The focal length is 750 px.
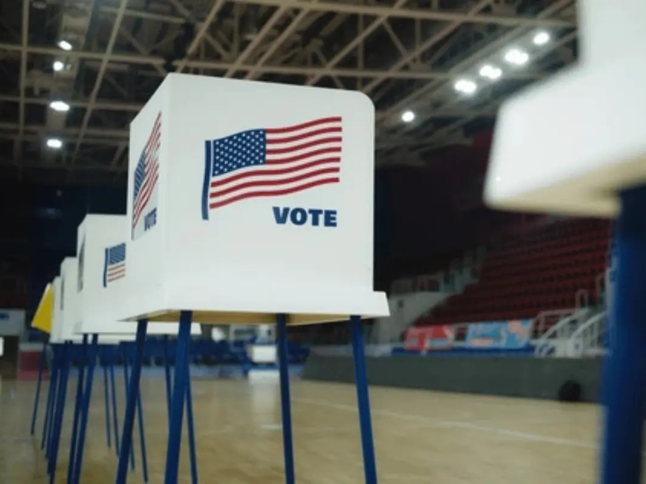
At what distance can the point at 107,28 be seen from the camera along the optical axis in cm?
1231

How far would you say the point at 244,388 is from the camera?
12.4 m

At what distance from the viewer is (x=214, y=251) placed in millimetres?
1330

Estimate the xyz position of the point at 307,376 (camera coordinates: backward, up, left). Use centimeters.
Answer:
(-1645, -296, 35)

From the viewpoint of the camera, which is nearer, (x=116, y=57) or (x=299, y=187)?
(x=299, y=187)

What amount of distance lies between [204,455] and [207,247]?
323 centimetres

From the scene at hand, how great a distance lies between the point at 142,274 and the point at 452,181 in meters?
15.6

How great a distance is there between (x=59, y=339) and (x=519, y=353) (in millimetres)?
9172

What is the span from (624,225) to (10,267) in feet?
68.7

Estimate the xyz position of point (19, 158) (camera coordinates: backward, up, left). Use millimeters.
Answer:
(-17352, 1951, 7122)

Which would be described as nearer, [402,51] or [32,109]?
[402,51]

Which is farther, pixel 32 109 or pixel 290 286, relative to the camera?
pixel 32 109

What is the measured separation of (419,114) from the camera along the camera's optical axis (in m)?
14.7

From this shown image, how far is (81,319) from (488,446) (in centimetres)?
281

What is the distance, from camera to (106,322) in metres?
2.39

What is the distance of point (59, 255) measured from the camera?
65.1 ft

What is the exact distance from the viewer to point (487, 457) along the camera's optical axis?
4.10 m

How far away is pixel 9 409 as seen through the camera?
312 inches

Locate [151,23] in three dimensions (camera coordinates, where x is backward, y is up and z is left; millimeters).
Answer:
(-12345, 3628, 2848)

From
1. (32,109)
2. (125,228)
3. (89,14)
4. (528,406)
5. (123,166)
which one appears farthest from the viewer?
(123,166)

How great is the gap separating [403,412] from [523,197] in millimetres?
7174

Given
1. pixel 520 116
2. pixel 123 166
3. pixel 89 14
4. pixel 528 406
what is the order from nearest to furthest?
pixel 520 116 → pixel 528 406 → pixel 89 14 → pixel 123 166

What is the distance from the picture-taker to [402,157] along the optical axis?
58.8 feet
